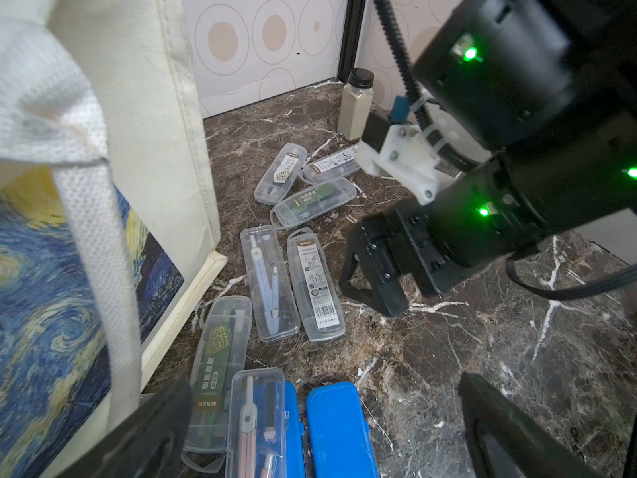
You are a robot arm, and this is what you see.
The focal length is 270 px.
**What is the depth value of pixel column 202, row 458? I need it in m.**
0.225

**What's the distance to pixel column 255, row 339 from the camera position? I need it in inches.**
11.3

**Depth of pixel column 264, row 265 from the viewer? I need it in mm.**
323

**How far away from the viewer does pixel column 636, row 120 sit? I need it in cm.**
9.6

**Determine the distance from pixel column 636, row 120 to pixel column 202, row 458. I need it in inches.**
12.9

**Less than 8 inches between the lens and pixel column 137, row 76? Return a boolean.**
True

